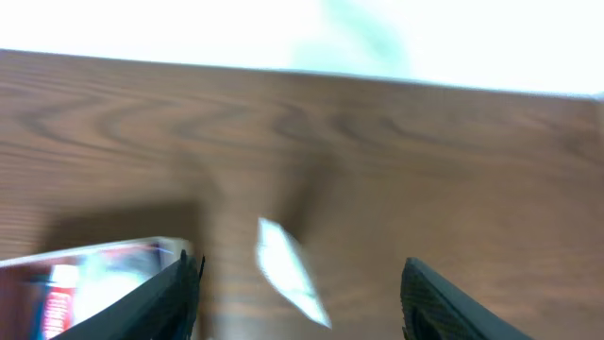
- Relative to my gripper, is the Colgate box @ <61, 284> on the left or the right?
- Left.
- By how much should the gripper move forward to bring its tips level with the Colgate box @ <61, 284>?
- 7.4in.
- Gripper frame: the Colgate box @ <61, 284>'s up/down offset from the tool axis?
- 7.7in down.
